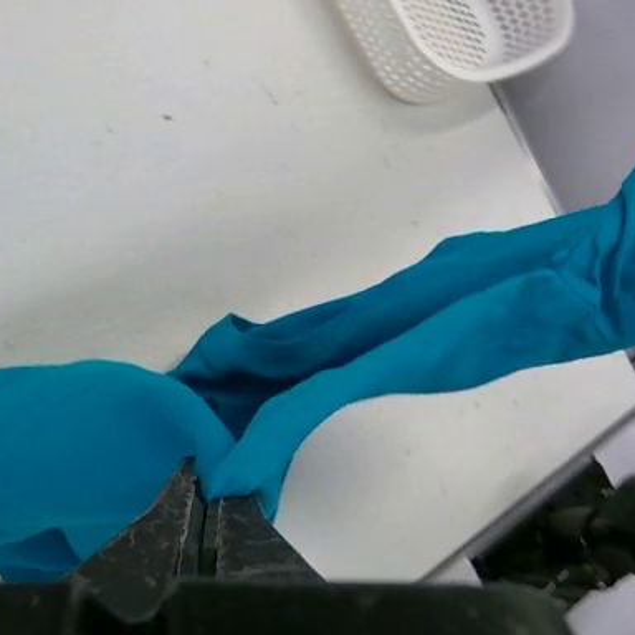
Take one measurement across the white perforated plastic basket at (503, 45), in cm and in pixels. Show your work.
Physical size ~ 19.7 cm
Opposite edges: (364, 52), (558, 52)
Apparent size = 558 - 364 = 194 px
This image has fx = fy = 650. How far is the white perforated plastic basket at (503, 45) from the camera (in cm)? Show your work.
Depth = focal length * physical size / apparent size = 650 * 19.7 / 194 = 66.0 cm
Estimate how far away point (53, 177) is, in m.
0.533
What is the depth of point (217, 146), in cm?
59.3
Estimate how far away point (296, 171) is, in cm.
62.1
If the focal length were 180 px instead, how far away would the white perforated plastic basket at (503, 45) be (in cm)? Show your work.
Depth = focal length * physical size / apparent size = 180 * 19.7 / 194 = 18.3 cm
